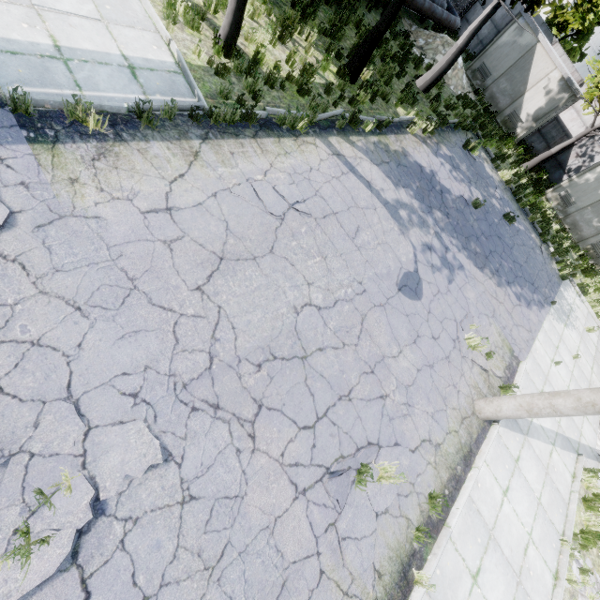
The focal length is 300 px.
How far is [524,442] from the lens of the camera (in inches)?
304

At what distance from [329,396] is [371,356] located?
1.35m

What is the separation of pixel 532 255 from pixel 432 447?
455 inches

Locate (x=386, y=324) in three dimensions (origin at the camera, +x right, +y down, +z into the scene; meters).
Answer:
(1.89, 0.54, 6.54)

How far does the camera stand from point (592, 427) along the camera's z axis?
10133 mm

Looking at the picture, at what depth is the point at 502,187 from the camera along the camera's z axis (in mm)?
14445

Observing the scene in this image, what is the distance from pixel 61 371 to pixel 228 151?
184 inches

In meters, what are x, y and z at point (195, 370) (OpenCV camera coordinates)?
(-1.44, 0.97, 4.13)

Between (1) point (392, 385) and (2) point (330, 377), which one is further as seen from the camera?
(1) point (392, 385)

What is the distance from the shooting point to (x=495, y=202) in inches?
518

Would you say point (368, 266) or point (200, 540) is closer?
point (200, 540)

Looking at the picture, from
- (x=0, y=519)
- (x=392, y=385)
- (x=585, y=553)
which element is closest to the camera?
(x=0, y=519)

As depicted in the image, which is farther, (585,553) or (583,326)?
(583,326)

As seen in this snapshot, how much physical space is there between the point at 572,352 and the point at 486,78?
16.6 metres

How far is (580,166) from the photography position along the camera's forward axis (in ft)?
62.9

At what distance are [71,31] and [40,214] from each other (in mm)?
3629

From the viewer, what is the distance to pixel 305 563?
399 centimetres

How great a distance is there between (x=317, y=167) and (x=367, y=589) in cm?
793

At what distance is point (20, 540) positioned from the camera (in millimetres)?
2789

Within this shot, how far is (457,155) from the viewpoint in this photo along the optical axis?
41.9ft

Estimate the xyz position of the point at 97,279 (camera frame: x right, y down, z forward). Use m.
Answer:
(-2.62, -0.26, 3.90)

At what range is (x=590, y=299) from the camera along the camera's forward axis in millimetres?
14656

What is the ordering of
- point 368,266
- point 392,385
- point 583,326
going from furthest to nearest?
point 583,326, point 368,266, point 392,385
